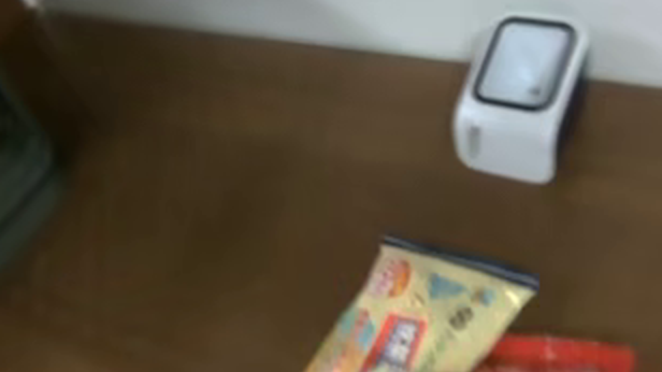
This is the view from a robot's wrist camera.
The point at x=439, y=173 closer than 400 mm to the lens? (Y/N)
N
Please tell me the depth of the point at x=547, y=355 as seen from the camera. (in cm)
About 44.9 cm
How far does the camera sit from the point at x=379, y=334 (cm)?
About 50.0 cm
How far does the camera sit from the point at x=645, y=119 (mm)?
About 591 mm
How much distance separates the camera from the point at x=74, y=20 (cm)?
About 101.1 cm
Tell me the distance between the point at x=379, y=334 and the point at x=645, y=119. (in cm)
About 30.5 cm
